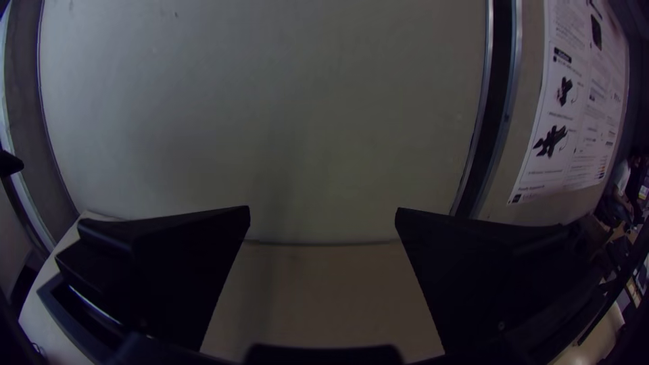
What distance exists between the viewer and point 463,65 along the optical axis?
1.316 feet

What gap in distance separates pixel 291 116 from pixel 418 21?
0.316m

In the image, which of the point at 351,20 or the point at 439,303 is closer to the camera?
the point at 439,303

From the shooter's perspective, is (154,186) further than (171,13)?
Yes

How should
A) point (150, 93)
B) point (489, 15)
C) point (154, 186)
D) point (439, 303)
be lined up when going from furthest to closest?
point (154, 186) → point (150, 93) → point (489, 15) → point (439, 303)

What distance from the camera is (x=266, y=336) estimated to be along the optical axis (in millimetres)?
330

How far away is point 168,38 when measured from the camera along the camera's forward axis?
14.58 inches

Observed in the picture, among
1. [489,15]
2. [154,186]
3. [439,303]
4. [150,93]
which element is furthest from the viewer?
[154,186]

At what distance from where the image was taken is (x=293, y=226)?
0.560 m

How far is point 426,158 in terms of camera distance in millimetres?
489

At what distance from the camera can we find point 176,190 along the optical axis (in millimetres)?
520

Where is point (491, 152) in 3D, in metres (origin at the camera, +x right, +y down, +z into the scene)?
(0.425, -0.004, 0.477)

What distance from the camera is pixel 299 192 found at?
0.520m

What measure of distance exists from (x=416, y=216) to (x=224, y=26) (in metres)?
0.456

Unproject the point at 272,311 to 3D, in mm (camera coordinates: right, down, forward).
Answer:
(-102, 320, 384)

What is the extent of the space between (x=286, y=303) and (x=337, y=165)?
0.317m

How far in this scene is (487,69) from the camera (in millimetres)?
394

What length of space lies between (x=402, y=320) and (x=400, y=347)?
0.064m

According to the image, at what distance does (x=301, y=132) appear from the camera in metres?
0.462

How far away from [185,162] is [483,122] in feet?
2.325

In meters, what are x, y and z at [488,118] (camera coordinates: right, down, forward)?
(0.387, -0.083, 0.441)

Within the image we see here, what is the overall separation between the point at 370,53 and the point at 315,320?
0.527 metres
